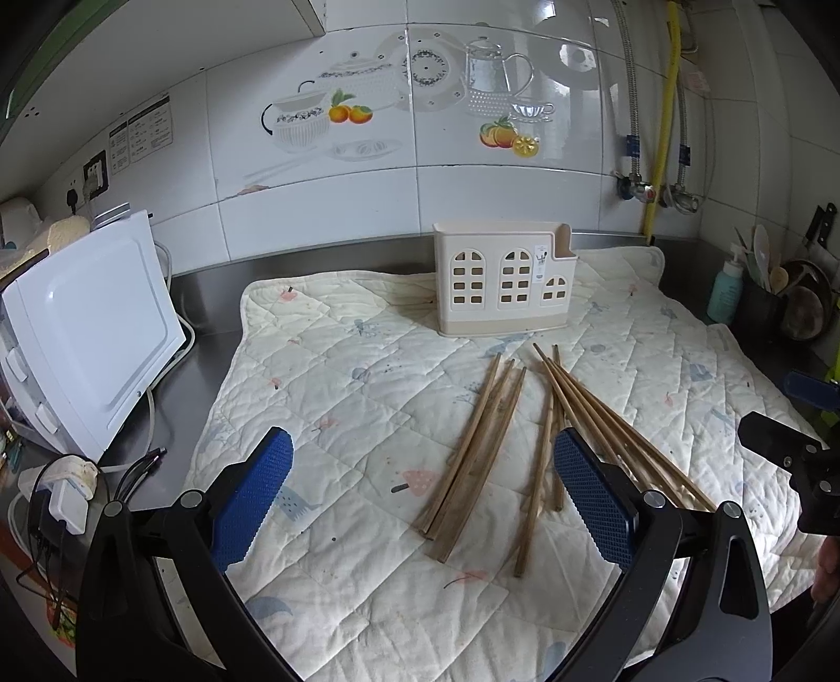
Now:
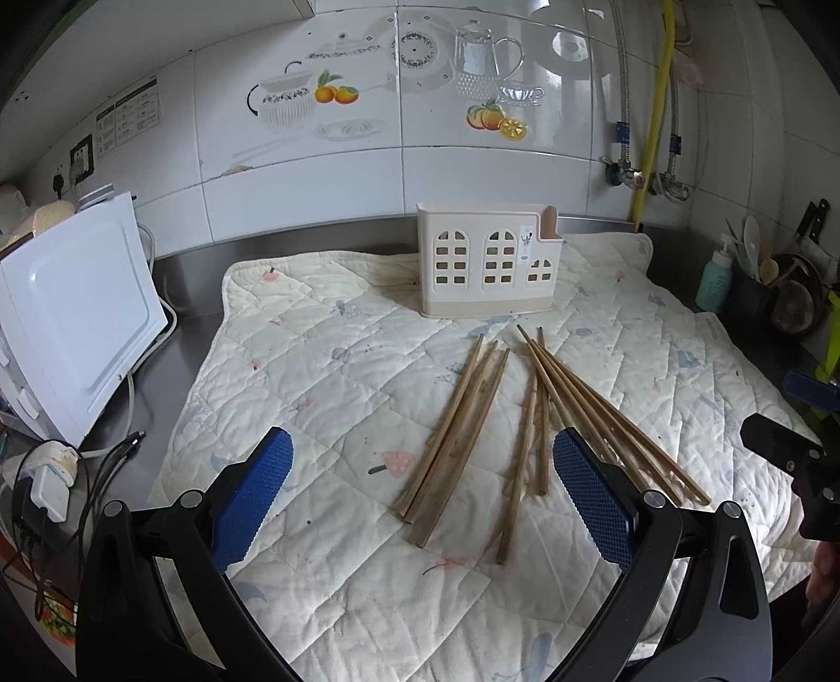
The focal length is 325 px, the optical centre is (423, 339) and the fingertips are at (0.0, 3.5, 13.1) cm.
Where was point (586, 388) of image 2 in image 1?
[599, 404]
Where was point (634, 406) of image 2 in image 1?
[647, 421]
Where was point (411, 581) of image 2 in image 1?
[432, 594]
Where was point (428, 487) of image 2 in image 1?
[449, 505]
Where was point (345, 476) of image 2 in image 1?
[368, 494]
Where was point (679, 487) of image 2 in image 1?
[690, 500]
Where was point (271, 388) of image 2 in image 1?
[293, 408]
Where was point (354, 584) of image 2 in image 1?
[378, 597]
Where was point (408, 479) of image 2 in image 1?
[430, 497]
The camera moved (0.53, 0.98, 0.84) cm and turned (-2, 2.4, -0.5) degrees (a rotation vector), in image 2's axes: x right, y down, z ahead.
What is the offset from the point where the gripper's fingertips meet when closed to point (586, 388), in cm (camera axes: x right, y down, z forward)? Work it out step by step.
Same point in image 1: (599, 404)
Lens distortion: too large to triangulate
Estimated depth ≈ 29.1 cm
Right of the camera ≈ 16.2 cm
Down from the camera ≈ 4.9 cm
Offset = (right, down, depth) - fingertips = (16.2, 4.9, 29.1) - (0.0, 3.5, 13.1) = (16.2, 1.4, 16.0) cm
Between the fingers? no
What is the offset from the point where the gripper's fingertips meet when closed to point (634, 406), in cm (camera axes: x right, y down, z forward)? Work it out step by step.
Same point in image 1: (647, 421)
Lens distortion: too large to triangulate
Estimated depth ≈ 27.3 cm
Right of the camera ≈ 21.5 cm
Down from the camera ≈ 6.8 cm
Offset = (right, down, depth) - fingertips = (21.5, 6.8, 27.3) - (0.0, 3.5, 13.1) = (21.5, 3.3, 14.2) cm
Between the fingers? no
